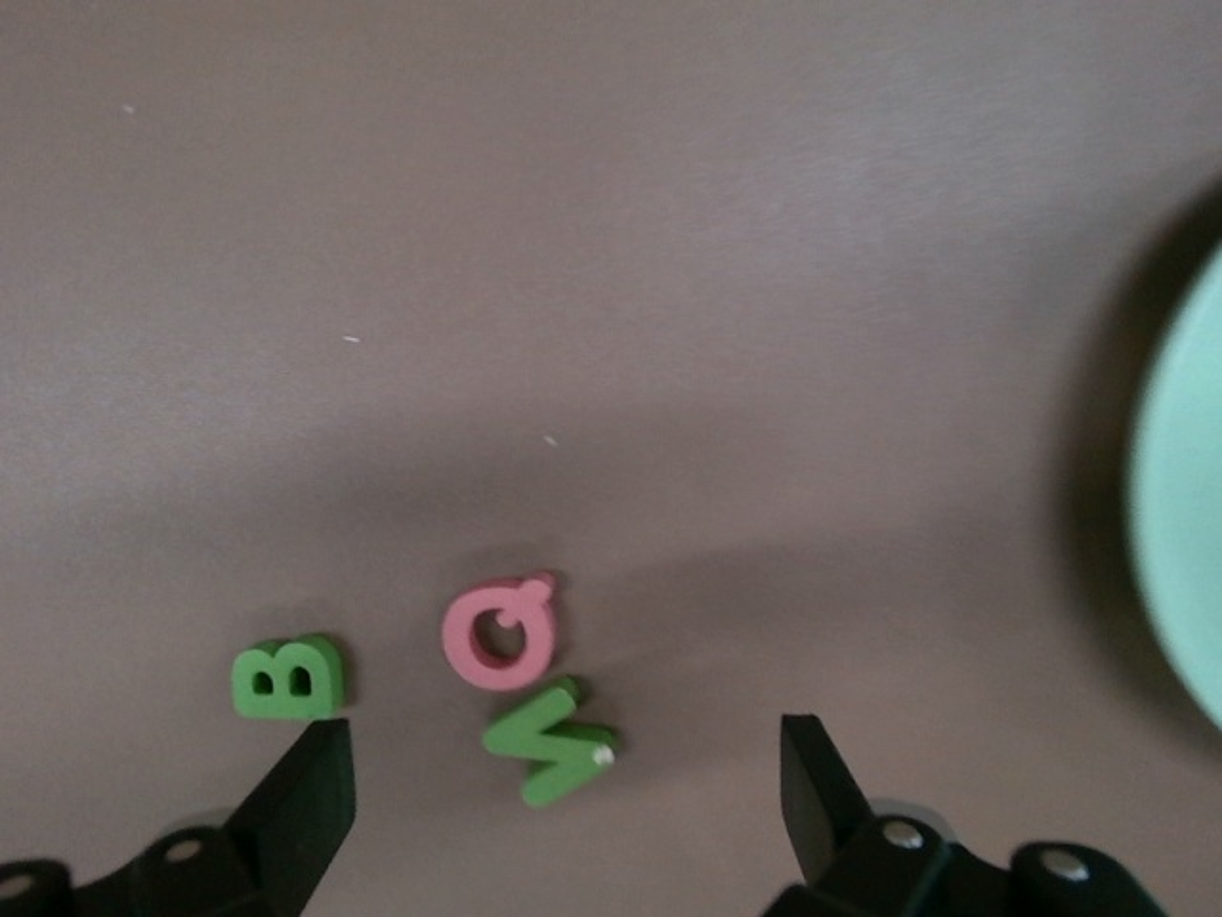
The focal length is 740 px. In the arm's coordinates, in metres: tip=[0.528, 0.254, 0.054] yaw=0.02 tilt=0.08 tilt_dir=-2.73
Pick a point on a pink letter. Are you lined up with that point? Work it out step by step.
Pink letter: pixel (520, 600)
Going straight down, the gripper lands at: (591, 632)
Offset right in the image ≈ -0.020 m
Offset up in the image ≈ 0.012 m
Image right, in the arm's axes = (cos(yaw), sin(yaw)) = (cos(0.02), sin(0.02)) = (1.000, 0.020)
Image up, in the arm's axes = (-sin(yaw), cos(yaw)) = (-0.020, 1.000)
Move = offset right * image right + offset up * image up = -0.020 * (1.000, 0.020) + 0.012 * (-0.020, 1.000) = (-0.020, 0.012) m
New position = tip + move = (0.528, 0.254) + (-0.020, 0.012) = (0.508, 0.266) m
Distance to move = sqrt((-0.020)^2 + 0.012^2) = 0.023 m
Lined up (within 0.02 m)? 0.023 >= 0.02, so no
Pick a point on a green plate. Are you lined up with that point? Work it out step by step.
Green plate: pixel (1177, 438)
Going straight down, the gripper lands at: (591, 632)
Offset right in the image ≈ 0.160 m
Offset up in the image ≈ 0.058 m
Image right, in the arm's axes = (cos(yaw), sin(yaw)) = (cos(0.02), sin(0.02)) = (1.000, 0.020)
Image up, in the arm's axes = (-sin(yaw), cos(yaw)) = (-0.020, 1.000)
Move = offset right * image right + offset up * image up = 0.160 * (1.000, 0.020) + 0.058 * (-0.020, 1.000) = (0.159, 0.061) m
New position = tip + move = (0.528, 0.254) + (0.159, 0.061) = (0.687, 0.315) m
Distance to move = sqrt(0.159^2 + 0.061^2) = 0.170 m
Lined up (within 0.02 m)? 0.170 >= 0.02, so no
